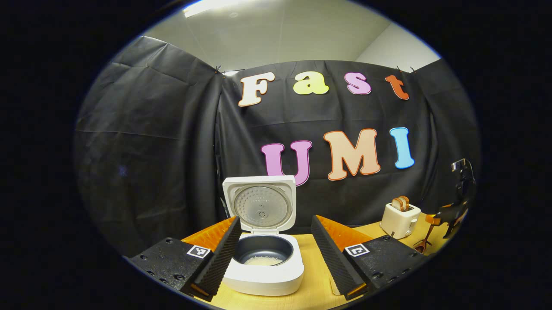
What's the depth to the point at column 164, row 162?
47.0 cm.
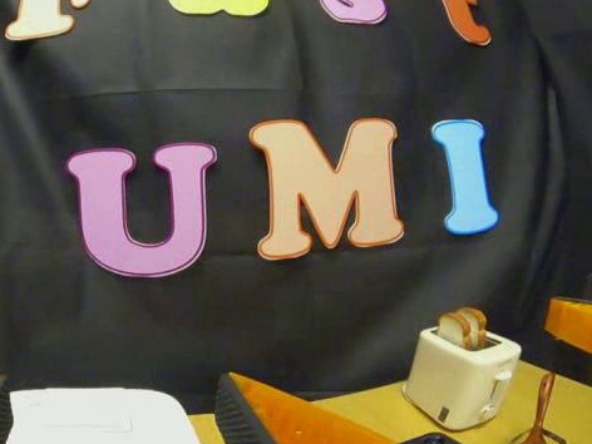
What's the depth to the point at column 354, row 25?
74.4 cm.
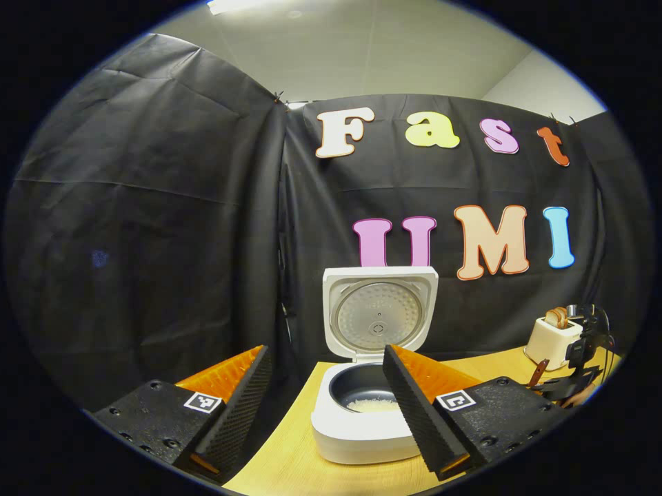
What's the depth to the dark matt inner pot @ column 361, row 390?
41.9 cm.
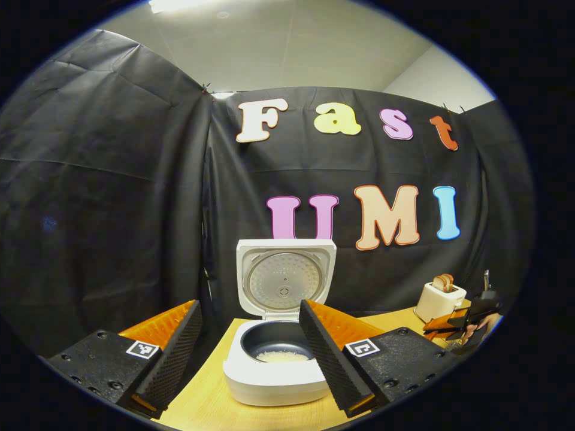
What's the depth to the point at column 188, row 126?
70.6 cm.
